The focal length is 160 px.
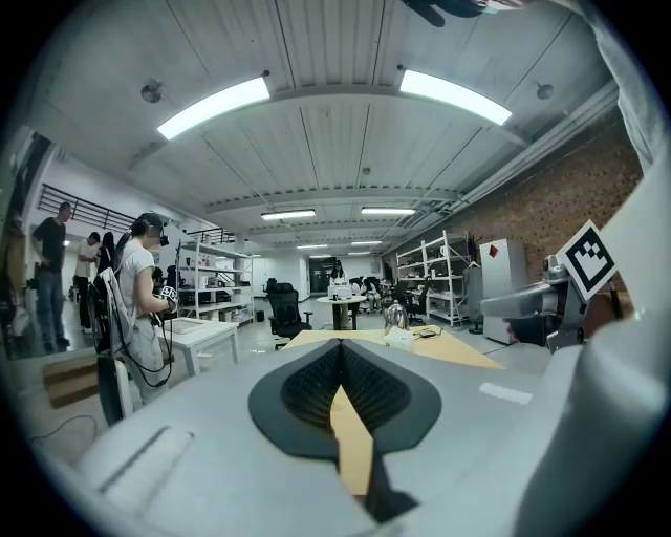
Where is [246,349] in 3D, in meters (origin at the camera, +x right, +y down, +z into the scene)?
(-1.558, 1.465, 2.285)

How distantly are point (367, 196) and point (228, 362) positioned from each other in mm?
3611

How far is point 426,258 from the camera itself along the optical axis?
12.312 feet

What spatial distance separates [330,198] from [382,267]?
3.585m

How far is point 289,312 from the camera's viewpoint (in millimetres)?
2486

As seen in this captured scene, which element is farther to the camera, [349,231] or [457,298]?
[349,231]

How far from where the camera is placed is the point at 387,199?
3.308 m

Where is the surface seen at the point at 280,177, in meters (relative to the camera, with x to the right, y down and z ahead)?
(-0.976, -1.470, 2.392)

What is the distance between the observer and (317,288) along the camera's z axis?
5472mm

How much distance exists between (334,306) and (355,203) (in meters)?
2.354

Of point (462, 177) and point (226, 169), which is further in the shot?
point (462, 177)

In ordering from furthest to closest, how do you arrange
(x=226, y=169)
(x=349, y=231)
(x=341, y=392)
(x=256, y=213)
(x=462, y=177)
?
1. (x=349, y=231)
2. (x=256, y=213)
3. (x=462, y=177)
4. (x=226, y=169)
5. (x=341, y=392)

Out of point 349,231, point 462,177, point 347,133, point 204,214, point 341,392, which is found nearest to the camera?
point 341,392

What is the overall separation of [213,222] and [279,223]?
1816 millimetres

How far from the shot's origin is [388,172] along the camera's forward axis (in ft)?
7.830

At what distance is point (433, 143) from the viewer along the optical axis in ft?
5.397

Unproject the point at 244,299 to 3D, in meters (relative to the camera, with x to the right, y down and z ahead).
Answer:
(-2.425, 0.915, 3.704)

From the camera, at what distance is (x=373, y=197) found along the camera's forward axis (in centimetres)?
284.4

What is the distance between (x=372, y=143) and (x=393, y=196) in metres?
1.282

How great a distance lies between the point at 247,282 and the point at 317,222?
2585 millimetres

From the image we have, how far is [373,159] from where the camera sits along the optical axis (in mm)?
2098

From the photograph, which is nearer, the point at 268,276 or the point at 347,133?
the point at 347,133

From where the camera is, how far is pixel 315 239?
5.223 m
